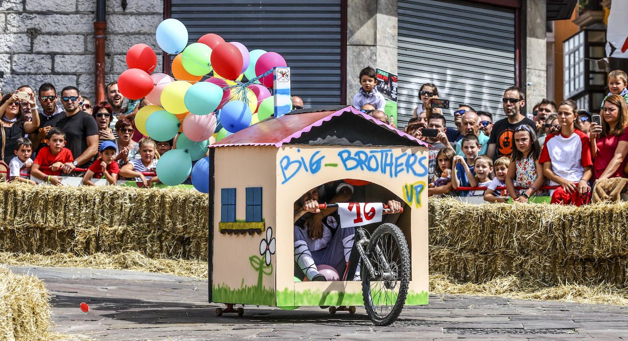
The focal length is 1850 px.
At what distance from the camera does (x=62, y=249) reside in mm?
24125

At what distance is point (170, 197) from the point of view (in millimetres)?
23875

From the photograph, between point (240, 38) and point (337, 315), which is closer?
point (337, 315)

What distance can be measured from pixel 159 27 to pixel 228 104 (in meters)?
1.82

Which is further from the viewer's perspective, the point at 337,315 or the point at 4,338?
the point at 337,315

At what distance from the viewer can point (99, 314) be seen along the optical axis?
15.3 meters

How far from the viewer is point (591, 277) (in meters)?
19.0

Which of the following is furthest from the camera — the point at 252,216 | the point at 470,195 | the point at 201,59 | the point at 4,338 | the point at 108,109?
the point at 108,109

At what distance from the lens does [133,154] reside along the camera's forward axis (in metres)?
26.7

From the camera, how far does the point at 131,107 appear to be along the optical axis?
2748 centimetres

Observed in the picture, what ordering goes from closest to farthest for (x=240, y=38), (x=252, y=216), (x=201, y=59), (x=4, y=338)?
1. (x=4, y=338)
2. (x=252, y=216)
3. (x=201, y=59)
4. (x=240, y=38)

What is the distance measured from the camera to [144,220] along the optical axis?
944 inches

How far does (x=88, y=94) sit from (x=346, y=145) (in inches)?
709

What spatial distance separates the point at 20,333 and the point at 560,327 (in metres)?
4.81

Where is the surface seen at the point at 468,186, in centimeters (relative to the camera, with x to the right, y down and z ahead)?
(196, 21, 2342)

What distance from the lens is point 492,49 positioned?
3597 cm

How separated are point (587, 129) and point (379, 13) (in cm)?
1003

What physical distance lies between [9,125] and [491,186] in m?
7.46

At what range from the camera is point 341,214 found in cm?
1511

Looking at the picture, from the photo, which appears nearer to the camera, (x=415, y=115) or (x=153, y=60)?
(x=153, y=60)

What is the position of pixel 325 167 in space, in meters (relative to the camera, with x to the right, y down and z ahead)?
(0.09, -0.02, 14.87)

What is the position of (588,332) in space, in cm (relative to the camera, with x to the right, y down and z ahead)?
(198, 116, 1330)

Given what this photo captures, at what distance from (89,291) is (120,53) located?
1417 centimetres
